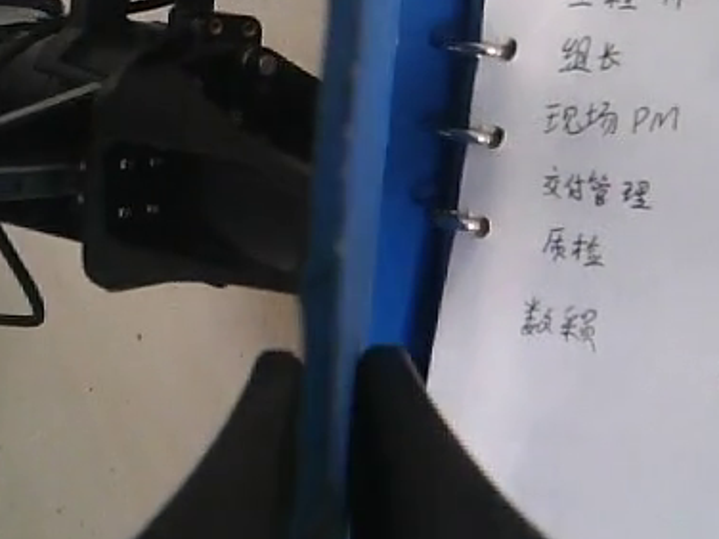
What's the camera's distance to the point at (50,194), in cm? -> 26.3 cm
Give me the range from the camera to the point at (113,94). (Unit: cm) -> 24.0 cm
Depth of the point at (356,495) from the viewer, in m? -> 0.094 m
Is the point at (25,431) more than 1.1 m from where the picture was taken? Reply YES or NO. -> NO
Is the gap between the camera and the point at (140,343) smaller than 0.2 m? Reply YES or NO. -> NO
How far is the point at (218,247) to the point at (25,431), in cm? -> 33.6 cm
